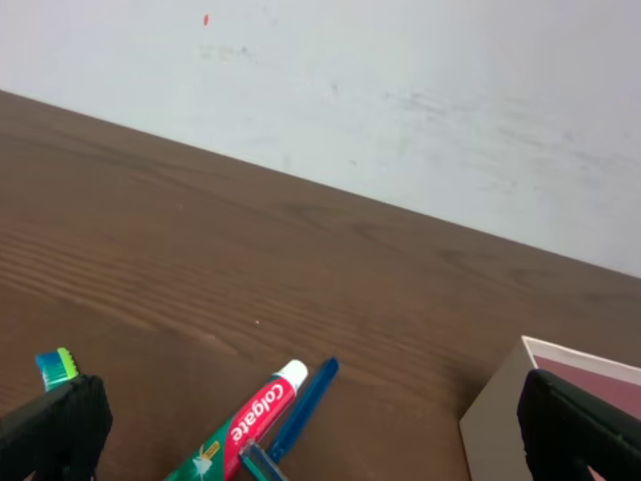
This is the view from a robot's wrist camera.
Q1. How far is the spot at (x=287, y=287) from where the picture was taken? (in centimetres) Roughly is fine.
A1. ~41 centimetres.

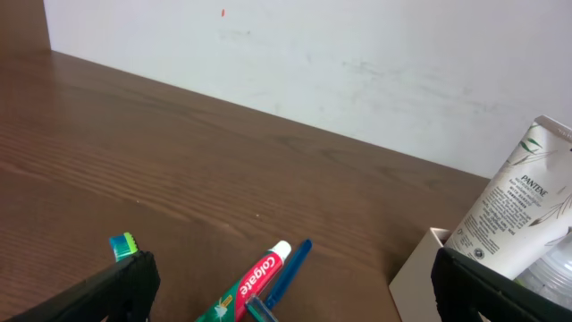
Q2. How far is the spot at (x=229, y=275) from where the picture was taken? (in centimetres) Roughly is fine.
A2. ~28 centimetres.

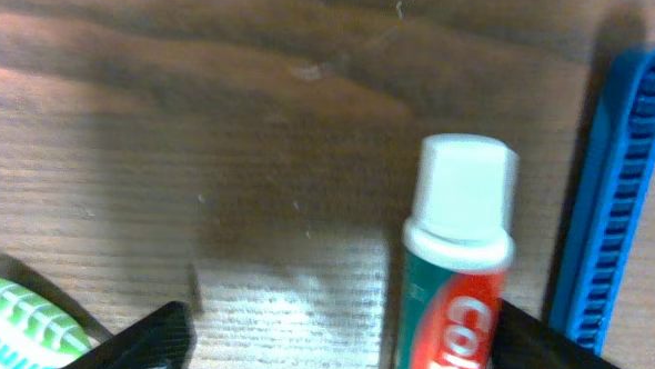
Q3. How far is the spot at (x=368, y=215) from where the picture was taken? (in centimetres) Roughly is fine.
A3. ~9 centimetres.

